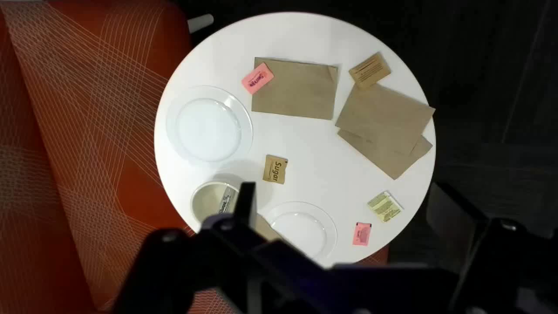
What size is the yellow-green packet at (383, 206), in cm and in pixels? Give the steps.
Actual span ~ 5.3 cm
Opposite edges: (375, 214), (393, 199)
Apparent span = sqrt((393 - 375)**2 + (214 - 199)**2) = 23 px
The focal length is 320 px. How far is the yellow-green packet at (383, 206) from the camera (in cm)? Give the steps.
Depth = focal length * actual span / apparent span = 320 * 5.3 / 23 = 73.7 cm
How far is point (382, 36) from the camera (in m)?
1.27
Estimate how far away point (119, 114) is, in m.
0.95
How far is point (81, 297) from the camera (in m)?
1.17
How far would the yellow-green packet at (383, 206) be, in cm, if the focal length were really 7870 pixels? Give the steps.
Depth = focal length * actual span / apparent span = 7870 * 5.3 / 23 = 1813.5 cm
